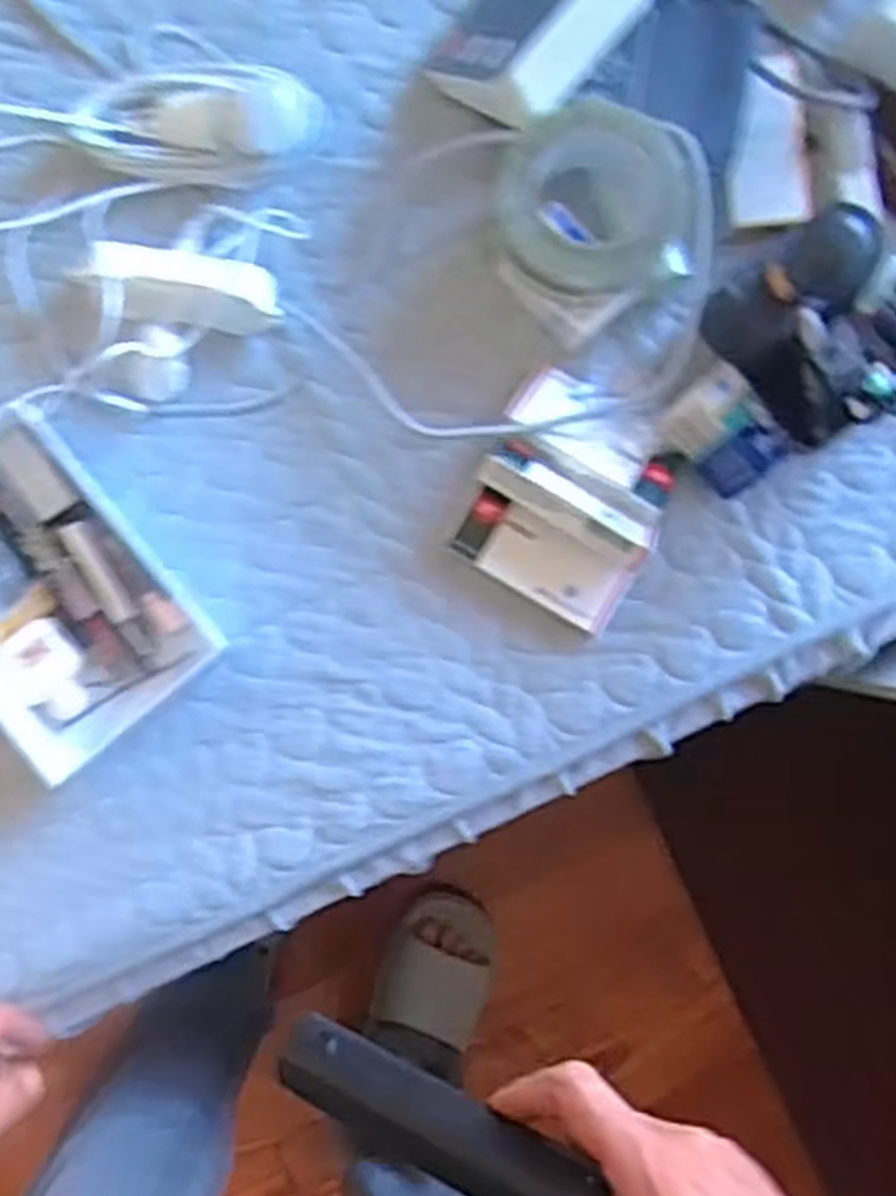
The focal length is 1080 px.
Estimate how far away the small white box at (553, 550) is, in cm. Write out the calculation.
Edge pixels: (476, 478), (638, 573)
Physical span ≈ 13.0 cm
Apparent span = sqrt((638 - 476)^2 + (573 - 478)^2) = 188 px
Depth = focal length * physical span / apparent span = 1080 * 13.0 / 188 = 74.7 cm
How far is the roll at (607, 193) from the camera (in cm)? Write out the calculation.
Edge pixels: (494, 195), (694, 195)
Physical span ≈ 13.3 cm
Apparent span = 694 - 494 = 200 px
Depth = focal length * physical span / apparent span = 1080 * 13.3 / 200 = 71.8 cm
